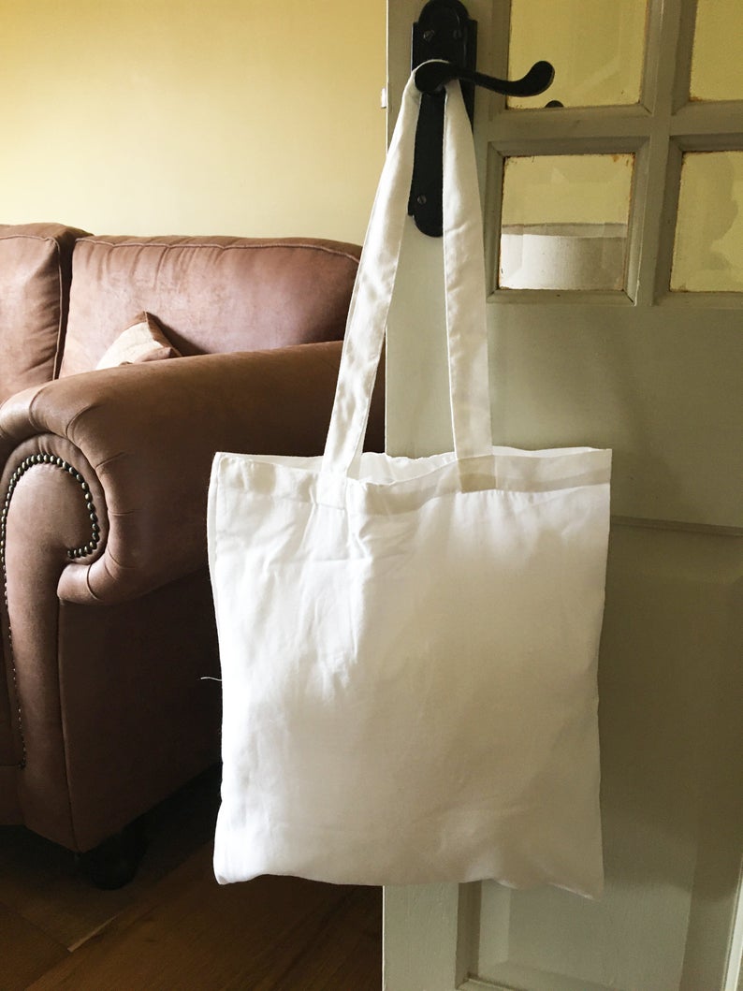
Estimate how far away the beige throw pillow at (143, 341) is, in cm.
147.8
